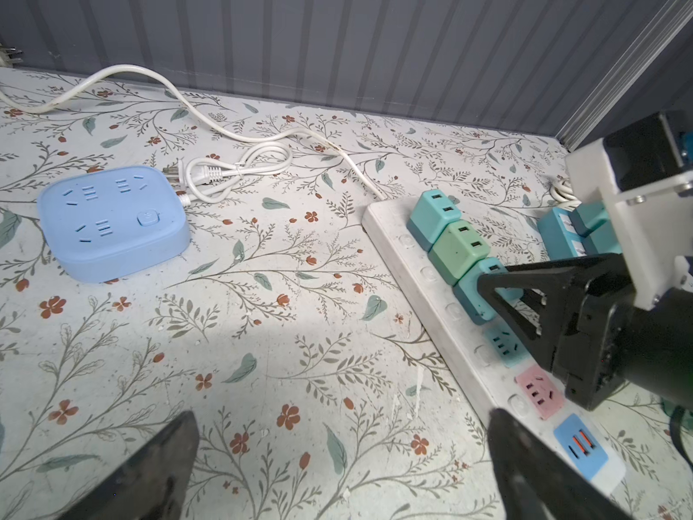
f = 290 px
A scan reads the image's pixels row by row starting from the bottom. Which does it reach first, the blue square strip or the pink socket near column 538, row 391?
the pink socket

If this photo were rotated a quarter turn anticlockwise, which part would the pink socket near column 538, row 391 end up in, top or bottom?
top

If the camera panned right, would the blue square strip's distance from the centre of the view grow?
yes

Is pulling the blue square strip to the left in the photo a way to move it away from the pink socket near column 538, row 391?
yes

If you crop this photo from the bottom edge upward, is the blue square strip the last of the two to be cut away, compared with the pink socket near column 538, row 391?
yes

